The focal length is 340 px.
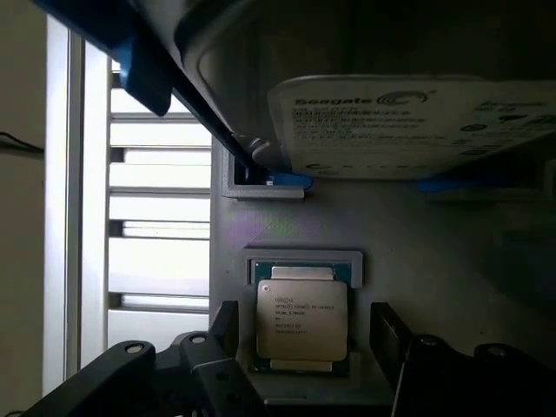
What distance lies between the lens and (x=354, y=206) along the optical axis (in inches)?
6.57

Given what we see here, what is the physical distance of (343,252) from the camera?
15.7 centimetres

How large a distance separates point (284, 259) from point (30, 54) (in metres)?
0.47

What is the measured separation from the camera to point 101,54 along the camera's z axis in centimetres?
18.0

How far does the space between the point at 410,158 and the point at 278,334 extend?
9.6 centimetres

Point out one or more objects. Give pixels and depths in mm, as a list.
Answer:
- cpu (302,320): 154 mm
- grey holder (304,255): 158 mm
- hard drive (392,122): 68 mm

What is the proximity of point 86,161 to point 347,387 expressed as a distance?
0.18m

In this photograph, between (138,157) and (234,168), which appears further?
(138,157)

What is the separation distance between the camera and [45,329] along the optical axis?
17.8 cm

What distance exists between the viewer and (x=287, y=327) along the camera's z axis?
15.4 centimetres

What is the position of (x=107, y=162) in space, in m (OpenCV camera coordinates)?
(-0.091, -0.026, 0.181)

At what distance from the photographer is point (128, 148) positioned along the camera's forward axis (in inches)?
7.19

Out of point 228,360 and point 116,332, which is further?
point 116,332

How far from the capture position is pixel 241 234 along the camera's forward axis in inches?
6.70

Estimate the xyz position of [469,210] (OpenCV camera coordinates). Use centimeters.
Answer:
(9.2, -0.1, 16.3)

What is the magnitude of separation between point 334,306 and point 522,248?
0.299ft

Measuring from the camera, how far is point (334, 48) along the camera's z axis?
4.1 cm
